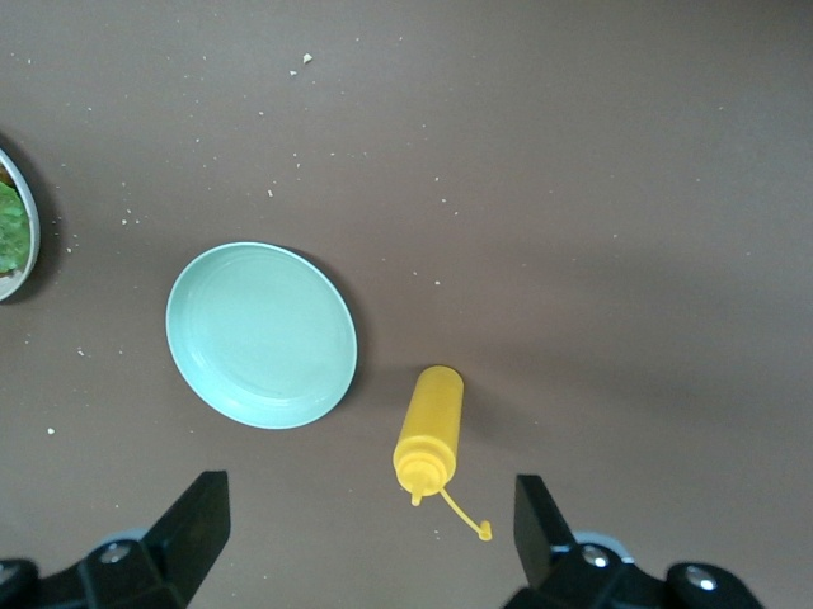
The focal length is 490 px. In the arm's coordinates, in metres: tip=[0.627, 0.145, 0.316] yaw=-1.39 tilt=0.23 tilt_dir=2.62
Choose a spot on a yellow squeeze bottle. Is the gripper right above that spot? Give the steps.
Yellow squeeze bottle: pixel (424, 457)
Spot straight below the gripper: (443, 276)
Error right in the picture ~ -0.002 m
Error up in the picture ~ -0.098 m
Picture right, in the arm's axes = (cos(yaw), sin(yaw)) = (cos(-1.39), sin(-1.39)) = (0.180, -0.984)
Picture up, in the arm's axes = (-sin(yaw), cos(yaw)) = (0.984, 0.180)
Move = error right * picture right + error up * picture up = -0.002 * (0.180, -0.984) + (-0.098) * (0.984, 0.180) = (-0.097, -0.016) m
New position = tip + move = (0.627, 0.145) + (-0.097, -0.016) = (0.530, 0.129) m
Length of the move = sqrt((-0.097)**2 + (-0.016)**2) = 0.098 m
Lined up (within 0.02 m)? 0.098 >= 0.02, so no
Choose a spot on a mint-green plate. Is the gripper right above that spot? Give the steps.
Mint-green plate: pixel (261, 335)
Spot straight below the gripper: (443, 276)
Error right in the picture ~ -0.187 m
Error up in the picture ~ -0.068 m
Picture right, in the arm's axes = (cos(yaw), sin(yaw)) = (cos(-1.39), sin(-1.39)) = (0.180, -0.984)
Picture up, in the arm's axes = (-sin(yaw), cos(yaw)) = (0.984, 0.180)
Move = error right * picture right + error up * picture up = -0.187 * (0.180, -0.984) + (-0.068) * (0.984, 0.180) = (-0.101, 0.172) m
New position = tip + move = (0.627, 0.145) + (-0.101, 0.172) = (0.526, 0.317) m
Length of the move = sqrt((-0.101)**2 + 0.172**2) = 0.199 m
Lined up (within 0.02 m)? 0.199 >= 0.02, so no
